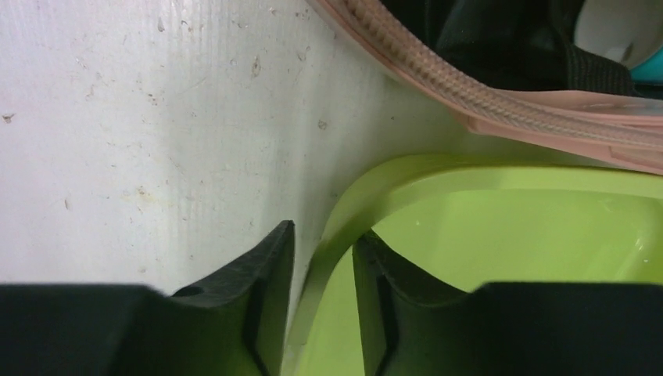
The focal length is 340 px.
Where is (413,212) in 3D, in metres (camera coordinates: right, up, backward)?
(0.053, -0.016, -0.213)

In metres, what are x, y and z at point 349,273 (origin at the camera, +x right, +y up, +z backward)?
(0.014, -0.057, -0.224)

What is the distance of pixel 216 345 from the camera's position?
0.055 m

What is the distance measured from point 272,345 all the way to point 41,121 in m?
0.166

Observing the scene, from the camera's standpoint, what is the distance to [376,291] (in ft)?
0.302

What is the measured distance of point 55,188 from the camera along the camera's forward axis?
187 millimetres

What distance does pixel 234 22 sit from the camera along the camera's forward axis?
0.159 meters

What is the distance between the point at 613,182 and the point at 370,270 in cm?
9.1

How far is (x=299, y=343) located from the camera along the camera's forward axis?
0.484 feet

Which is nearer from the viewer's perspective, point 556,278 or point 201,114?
point 201,114

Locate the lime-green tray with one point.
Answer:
(407,176)

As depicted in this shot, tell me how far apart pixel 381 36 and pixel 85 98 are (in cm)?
16.6

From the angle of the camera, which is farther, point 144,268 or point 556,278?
point 556,278

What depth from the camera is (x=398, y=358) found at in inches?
2.69

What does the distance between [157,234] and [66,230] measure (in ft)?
0.172

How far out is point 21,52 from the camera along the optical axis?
0.157 m

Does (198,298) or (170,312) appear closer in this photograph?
(170,312)

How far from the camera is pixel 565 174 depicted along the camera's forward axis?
114 millimetres
